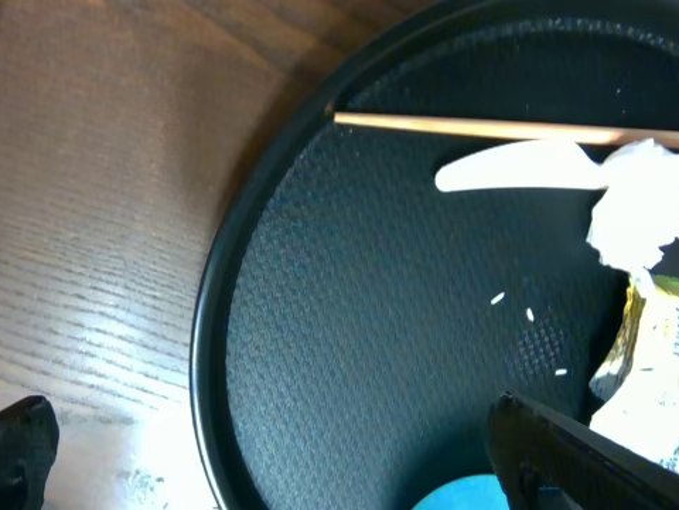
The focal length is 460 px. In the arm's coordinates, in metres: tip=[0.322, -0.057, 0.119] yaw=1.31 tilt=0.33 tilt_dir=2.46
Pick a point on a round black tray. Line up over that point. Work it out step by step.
Round black tray: pixel (360, 353)
Spot straight below the gripper: (235, 285)
Offset right in the image ≈ 0.063 m
Offset up in the image ≈ -0.037 m
Image right, in the arm's axes = (cos(yaw), sin(yaw)) = (cos(1.31), sin(1.31)) = (0.258, 0.966)
Image up, in the arm's axes = (-sin(yaw), cos(yaw)) = (-0.966, 0.258)
Move = offset right × image right + offset up × image up = 0.063 × (0.258, 0.966) + (-0.037) × (-0.966, 0.258) = (0.052, 0.051) m
Target = tip + move = (0.322, -0.057) + (0.052, 0.051) = (0.374, -0.006) m
Length of the move = √(0.052² + 0.051²) = 0.073 m
Already lined up (within 0.02 m)? 0.073 ≥ 0.02, so no
